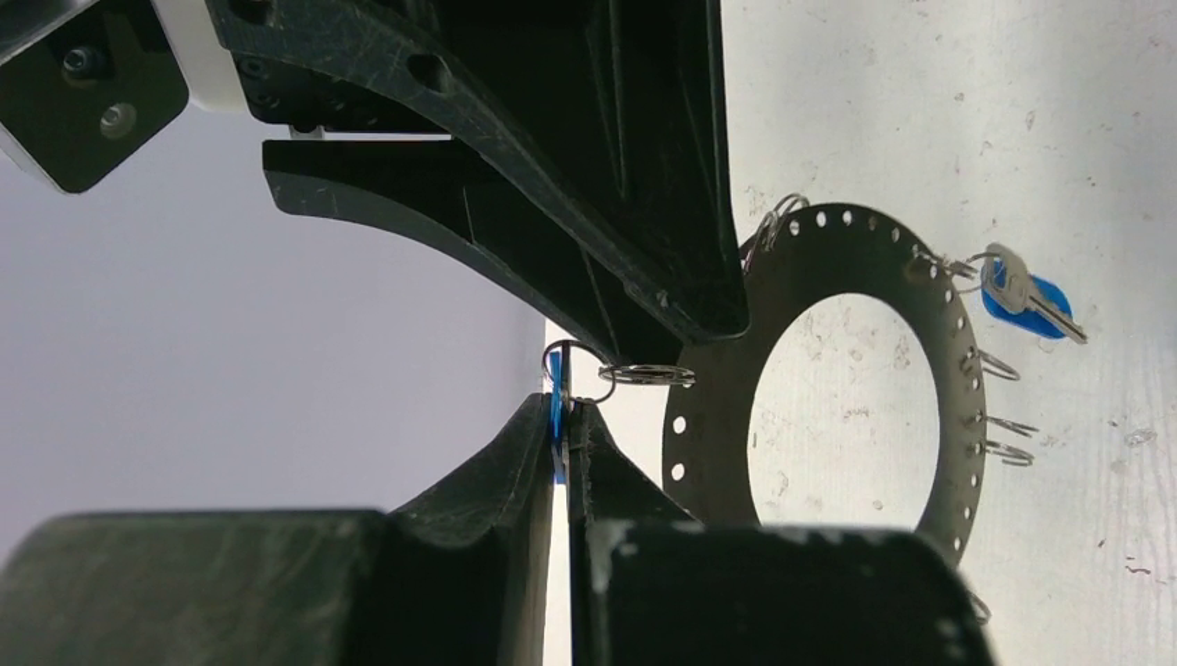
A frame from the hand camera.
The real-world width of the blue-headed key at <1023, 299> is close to 27 mm.
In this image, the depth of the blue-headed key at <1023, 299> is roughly 324 mm.
